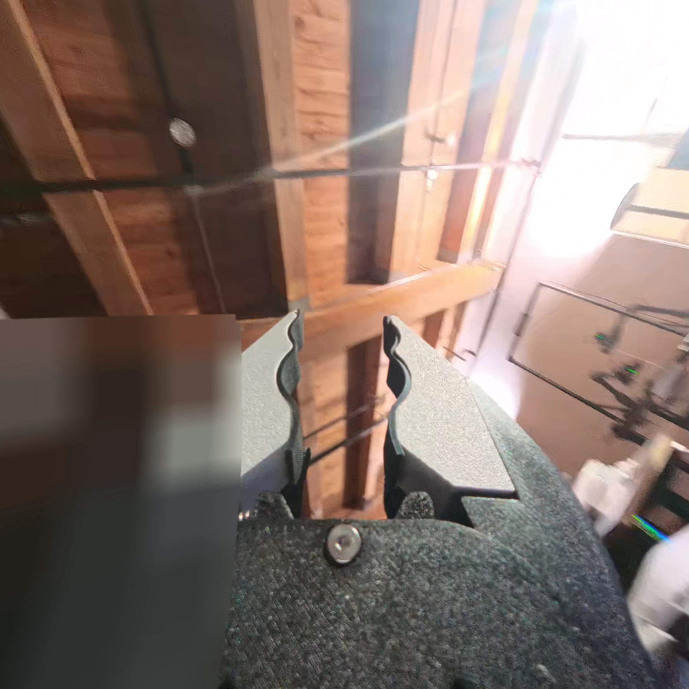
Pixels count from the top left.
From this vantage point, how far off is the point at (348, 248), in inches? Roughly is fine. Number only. 119
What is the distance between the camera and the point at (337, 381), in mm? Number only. 3916
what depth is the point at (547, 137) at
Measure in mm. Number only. 3016
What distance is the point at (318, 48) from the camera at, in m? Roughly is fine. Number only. 2.04
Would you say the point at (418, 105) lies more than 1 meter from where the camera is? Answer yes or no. Yes
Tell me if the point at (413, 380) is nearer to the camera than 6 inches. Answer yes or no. Yes
